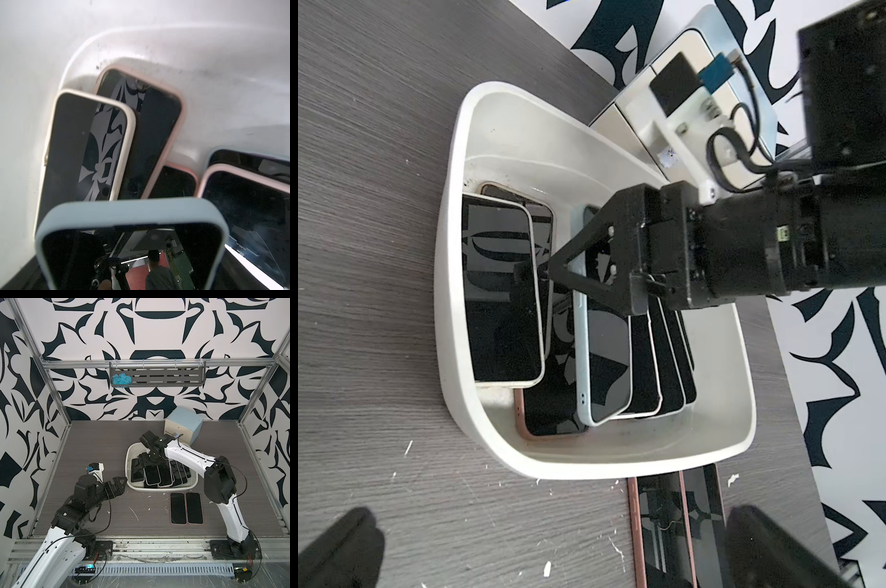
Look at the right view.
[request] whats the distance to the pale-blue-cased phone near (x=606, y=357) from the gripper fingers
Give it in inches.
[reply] Roughly 8.8in.
